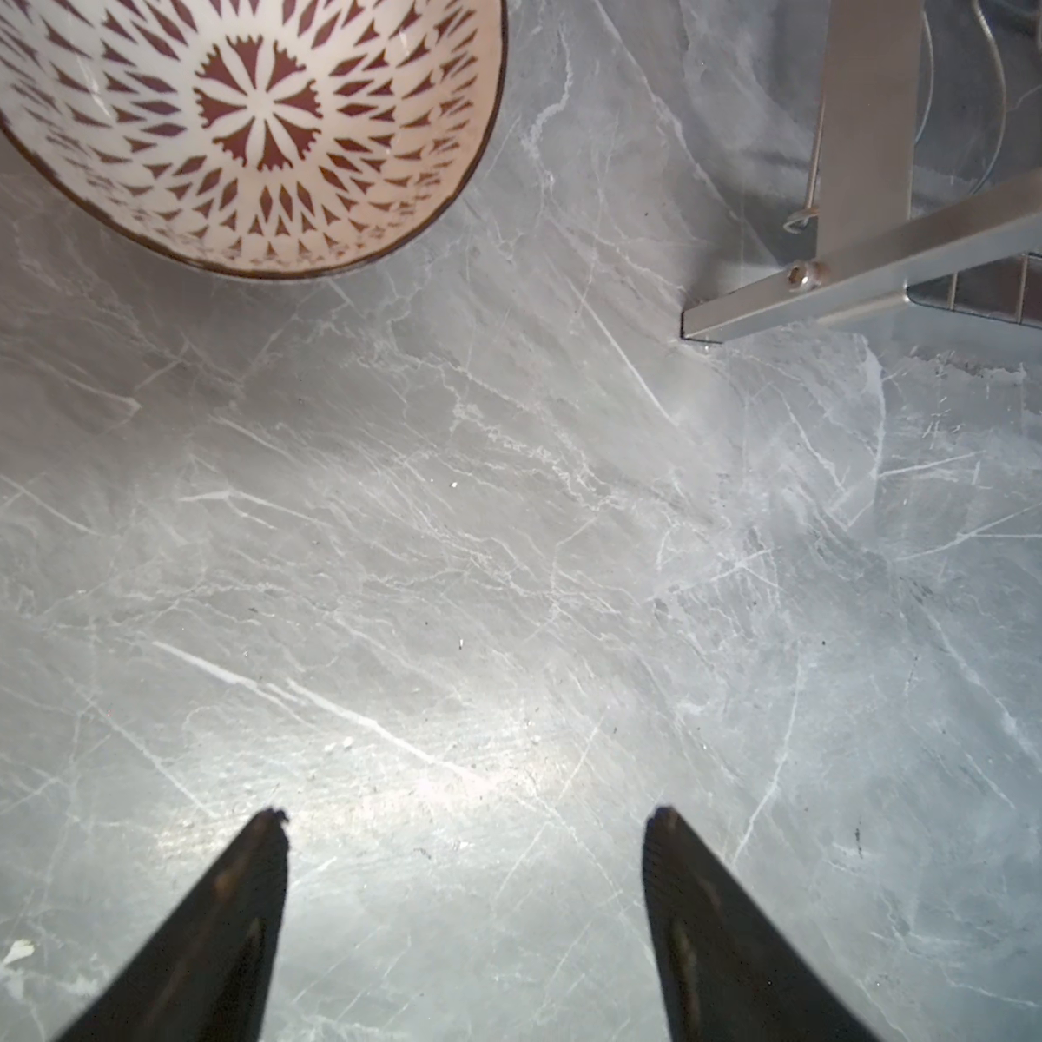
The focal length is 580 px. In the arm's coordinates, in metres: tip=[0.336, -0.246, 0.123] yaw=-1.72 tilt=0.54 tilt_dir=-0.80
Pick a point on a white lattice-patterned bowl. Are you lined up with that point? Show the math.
White lattice-patterned bowl: pixel (234, 125)
Spot straight below the gripper: (363, 658)
Error right in the picture ≈ -0.036 m
Error up in the picture ≈ 0.148 m
Picture right, in the arm's axes = (cos(yaw), sin(yaw)) = (cos(-1.72), sin(-1.72)) = (-0.149, -0.989)
Picture up, in the arm's axes = (-sin(yaw), cos(yaw)) = (0.989, -0.149)
Move = error right × picture right + error up × picture up = -0.036 × (-0.149, -0.989) + 0.148 × (0.989, -0.149) = (0.152, 0.014) m
Target = tip + move = (0.336, -0.246) + (0.152, 0.014) = (0.488, -0.232) m
Length of the move = √(0.152² + 0.014²) = 0.153 m
Lined up (within 0.02 m)? 0.153 ≥ 0.02, so no
